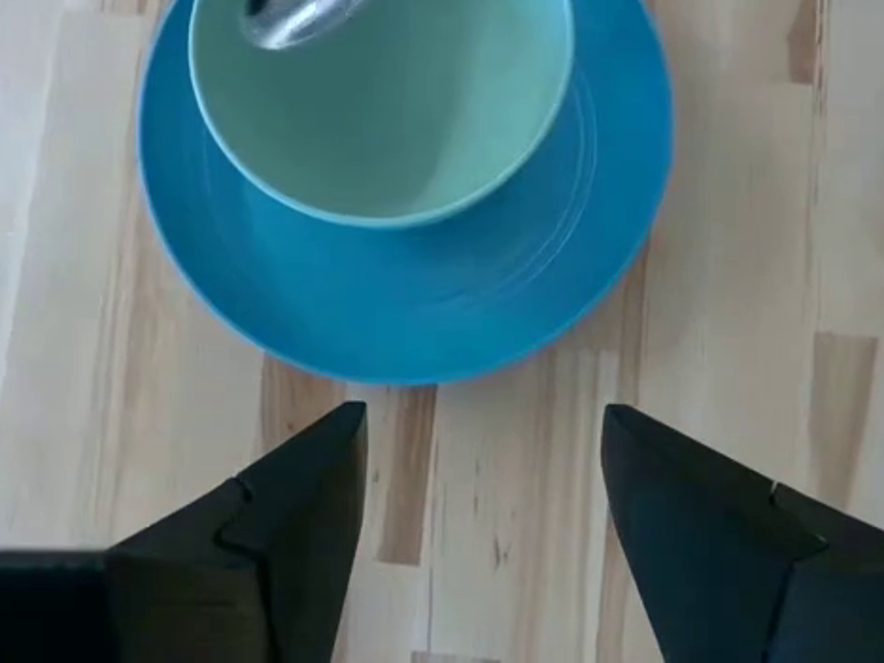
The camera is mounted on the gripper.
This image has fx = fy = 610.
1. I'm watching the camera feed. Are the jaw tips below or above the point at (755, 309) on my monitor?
below
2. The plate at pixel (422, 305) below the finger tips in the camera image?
no
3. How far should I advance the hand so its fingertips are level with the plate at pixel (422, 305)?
18.8 centimeters
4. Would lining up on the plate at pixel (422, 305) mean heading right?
no
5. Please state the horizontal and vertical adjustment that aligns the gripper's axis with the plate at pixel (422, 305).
2.0 centimeters to the left, then 3.5 centimeters down
